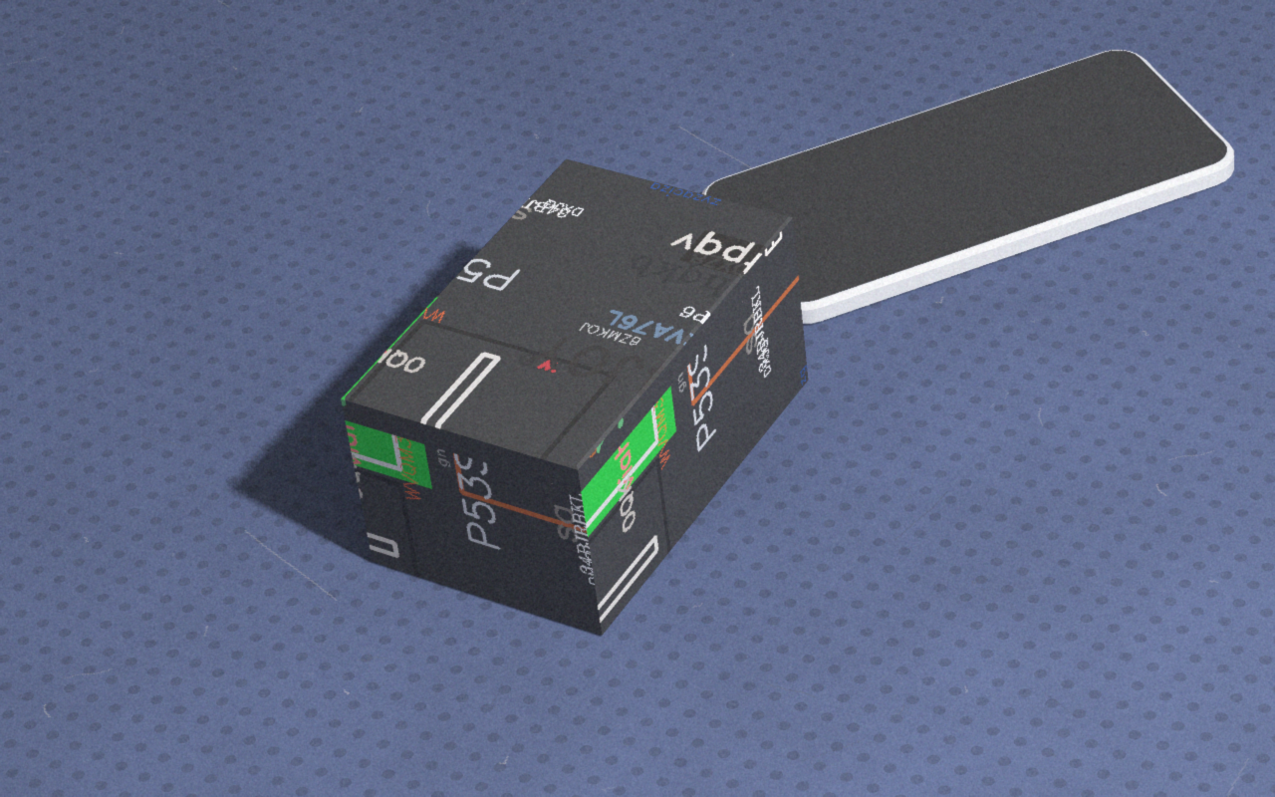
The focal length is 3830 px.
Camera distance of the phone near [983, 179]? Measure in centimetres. 117.7 cm
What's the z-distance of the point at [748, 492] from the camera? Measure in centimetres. 108.6 cm
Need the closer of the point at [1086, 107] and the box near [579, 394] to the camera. the box near [579, 394]
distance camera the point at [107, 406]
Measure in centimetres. 114.7 cm
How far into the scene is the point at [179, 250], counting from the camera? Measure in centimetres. 120.5 cm
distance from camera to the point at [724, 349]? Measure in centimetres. 106.7 cm
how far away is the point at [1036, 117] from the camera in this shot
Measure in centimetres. 120.0 cm
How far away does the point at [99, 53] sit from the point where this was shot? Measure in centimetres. 129.8 cm
